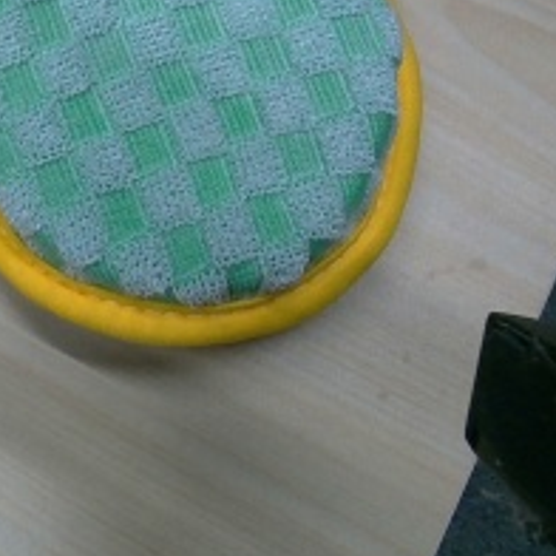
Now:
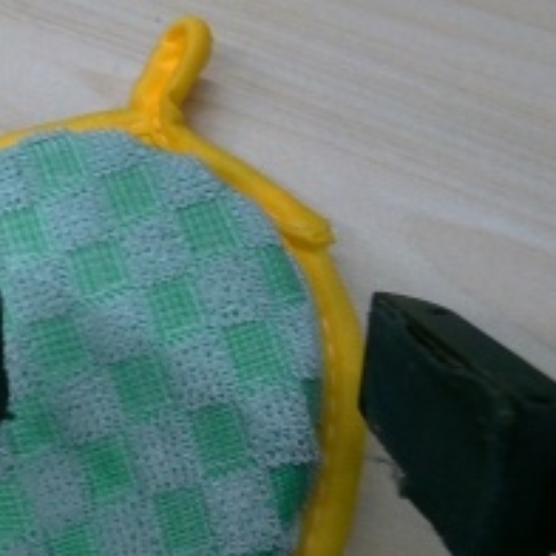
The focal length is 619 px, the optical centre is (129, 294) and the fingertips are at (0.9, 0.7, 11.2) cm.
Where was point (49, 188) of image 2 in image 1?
out of view
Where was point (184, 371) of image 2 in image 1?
[302, 47]
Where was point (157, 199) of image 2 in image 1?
out of view
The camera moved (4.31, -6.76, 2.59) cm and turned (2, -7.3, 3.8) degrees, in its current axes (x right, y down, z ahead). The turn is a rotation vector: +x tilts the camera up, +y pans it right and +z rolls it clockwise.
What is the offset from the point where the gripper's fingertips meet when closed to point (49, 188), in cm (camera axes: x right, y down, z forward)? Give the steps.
In image 1: out of view, so can't triangulate
Estimated depth: about 12.2 cm
Right of the camera = (x - centre x) * depth / focal length = (49 - 129) * 12.2 / 619 = -1.6 cm
Down from the camera = (y - centre y) * depth / focal length = (188 - 294) * 12.2 / 619 = -2.1 cm
Offset = (right, down, depth) - fingertips = (-1.6, -2.1, 12.2) - (0.9, 0.7, 11.2) = (-2.5, -2.8, 1.0) cm
If I closed now, would that point be between the fingertips? no
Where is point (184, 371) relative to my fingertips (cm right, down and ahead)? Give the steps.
In image 1: (302, 47)
Lens distortion: small
Without the rotation = (302, 47) rotated by (-2, 7.3, -3.8) degrees = (371, 48)
Disparity in y = 48 - 371 = -323 px
Pixels from centre = 48 - 294 = -246 px
Depth = (focal length * move down - pixels from centre * move ahead) / disparity = (619 * (-6.76) - (-246) * 2.59) / (-323) = (-4184.44 - (-637.14)) / (-323) = -3547.3 / (-323) = 11.0 cm
Right of the camera = (x - centre x) * depth / focal length = (184 - 129) * 11.0 / 619 = 1.0 cm
Down from the camera = (y - centre y) * depth / focal length = (371 - 294) * 11.0 / 619 = 1.4 cm
Offset = (right, down, depth) - fingertips = (1.0, 1.4, 11.0) - (0.9, 0.7, 11.2) = (0.1, 0.7, -0.2) cm
If I closed now, would that point be between the fingertips? yes
